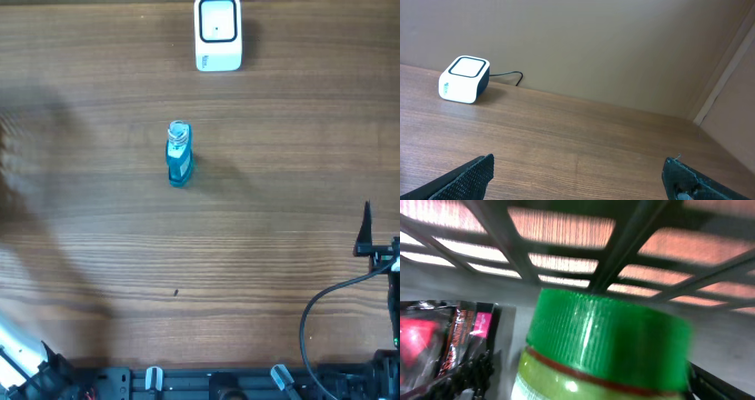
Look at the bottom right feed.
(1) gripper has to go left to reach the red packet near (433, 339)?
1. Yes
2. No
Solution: 1.
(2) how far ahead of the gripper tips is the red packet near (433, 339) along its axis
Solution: 1 cm
